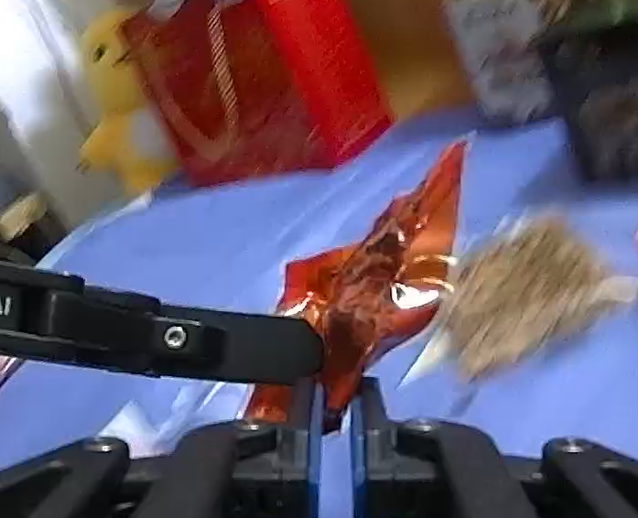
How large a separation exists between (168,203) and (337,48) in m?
0.214

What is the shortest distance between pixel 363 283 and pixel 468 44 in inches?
14.21

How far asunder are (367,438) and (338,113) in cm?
49.5

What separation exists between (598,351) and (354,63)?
0.425 m

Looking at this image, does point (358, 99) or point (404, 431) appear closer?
point (404, 431)

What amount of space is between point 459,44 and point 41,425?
0.382m

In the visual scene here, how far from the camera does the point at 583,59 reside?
0.995 ft

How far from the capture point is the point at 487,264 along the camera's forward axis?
29.3 centimetres

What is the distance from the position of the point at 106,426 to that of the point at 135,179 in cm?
46.7

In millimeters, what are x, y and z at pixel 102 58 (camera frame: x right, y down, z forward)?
(-235, -214, 684)

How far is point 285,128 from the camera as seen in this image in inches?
22.88

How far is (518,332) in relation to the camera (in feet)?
0.819

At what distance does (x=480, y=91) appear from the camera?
482mm

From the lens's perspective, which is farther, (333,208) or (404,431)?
(333,208)

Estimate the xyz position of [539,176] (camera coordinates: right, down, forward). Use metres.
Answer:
(0.129, -0.048, 0.383)

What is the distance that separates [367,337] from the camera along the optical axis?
0.485 ft

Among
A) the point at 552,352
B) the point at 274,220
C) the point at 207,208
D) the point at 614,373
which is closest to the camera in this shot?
the point at 614,373

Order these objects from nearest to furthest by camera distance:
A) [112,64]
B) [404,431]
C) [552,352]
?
1. [404,431]
2. [552,352]
3. [112,64]

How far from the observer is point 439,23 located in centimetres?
57.3

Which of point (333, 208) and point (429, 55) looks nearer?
point (333, 208)

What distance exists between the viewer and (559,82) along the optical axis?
321 mm

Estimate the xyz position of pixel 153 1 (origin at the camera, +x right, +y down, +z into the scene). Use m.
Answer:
(-0.161, -0.247, 0.610)

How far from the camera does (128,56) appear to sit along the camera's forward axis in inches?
25.73
